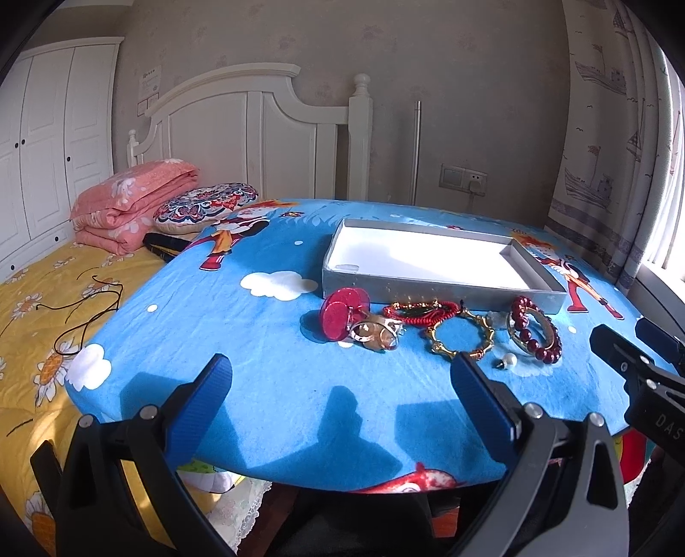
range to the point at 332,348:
0.211 m.
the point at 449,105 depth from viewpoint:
0.724 m.
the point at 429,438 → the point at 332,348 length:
0.105 m.
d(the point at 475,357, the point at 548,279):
0.196 m.
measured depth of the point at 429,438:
0.140 m.
